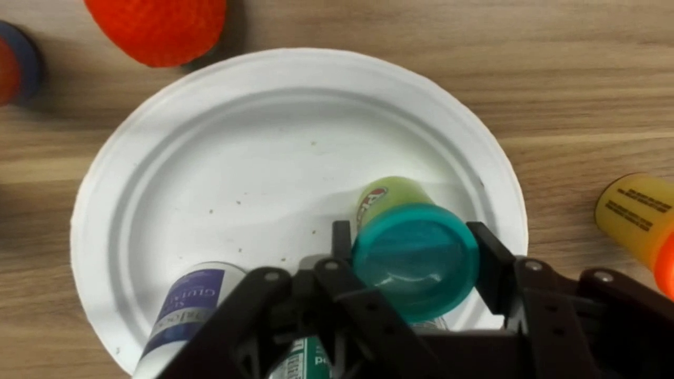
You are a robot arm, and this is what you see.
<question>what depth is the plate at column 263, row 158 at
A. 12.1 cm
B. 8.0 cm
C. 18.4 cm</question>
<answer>C</answer>
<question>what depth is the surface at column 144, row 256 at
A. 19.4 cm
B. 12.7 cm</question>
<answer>A</answer>
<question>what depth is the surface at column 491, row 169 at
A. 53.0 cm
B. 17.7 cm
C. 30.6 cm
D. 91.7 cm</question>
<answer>B</answer>
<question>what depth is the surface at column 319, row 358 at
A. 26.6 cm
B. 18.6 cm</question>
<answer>B</answer>
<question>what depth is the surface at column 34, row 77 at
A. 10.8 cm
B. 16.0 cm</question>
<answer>B</answer>
